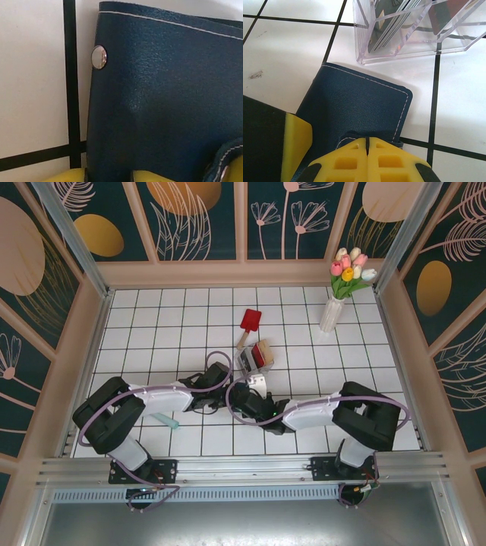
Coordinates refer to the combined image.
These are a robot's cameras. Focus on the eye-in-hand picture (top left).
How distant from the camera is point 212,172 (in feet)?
0.331

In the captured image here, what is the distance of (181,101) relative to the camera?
0.091 metres

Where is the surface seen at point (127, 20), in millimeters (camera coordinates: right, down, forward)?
(2, -18, 76)

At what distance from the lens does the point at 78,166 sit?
0.321ft

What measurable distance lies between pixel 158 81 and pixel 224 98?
31 millimetres

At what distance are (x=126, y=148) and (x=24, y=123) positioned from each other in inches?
1.21

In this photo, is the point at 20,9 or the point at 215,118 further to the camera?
the point at 215,118

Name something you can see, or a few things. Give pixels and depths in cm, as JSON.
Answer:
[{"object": "folded card holder", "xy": [181, 98], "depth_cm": 9.1}]

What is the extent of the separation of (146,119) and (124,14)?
3.0 centimetres

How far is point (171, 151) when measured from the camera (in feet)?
0.306

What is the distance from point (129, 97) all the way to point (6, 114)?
1.39 inches

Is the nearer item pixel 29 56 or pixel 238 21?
pixel 29 56

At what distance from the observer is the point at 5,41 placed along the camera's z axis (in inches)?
3.09

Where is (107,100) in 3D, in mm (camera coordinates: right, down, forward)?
(-4, 3, 80)

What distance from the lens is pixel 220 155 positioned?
4.00 inches

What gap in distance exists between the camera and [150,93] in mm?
83

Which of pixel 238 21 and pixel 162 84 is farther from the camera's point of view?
pixel 238 21

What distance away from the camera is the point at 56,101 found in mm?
90
